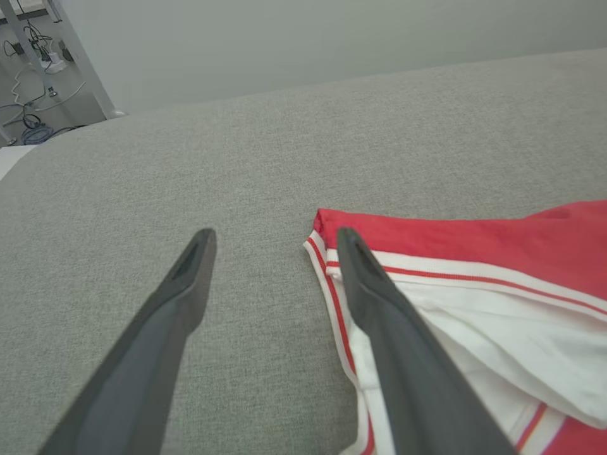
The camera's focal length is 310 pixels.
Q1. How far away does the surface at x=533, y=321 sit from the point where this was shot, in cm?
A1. 17.1 cm

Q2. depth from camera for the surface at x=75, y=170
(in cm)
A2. 30.7 cm

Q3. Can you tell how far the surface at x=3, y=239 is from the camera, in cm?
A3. 25.4 cm

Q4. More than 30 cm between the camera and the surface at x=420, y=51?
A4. yes

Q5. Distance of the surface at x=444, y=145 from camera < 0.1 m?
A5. no

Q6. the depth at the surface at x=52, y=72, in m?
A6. 1.373 m

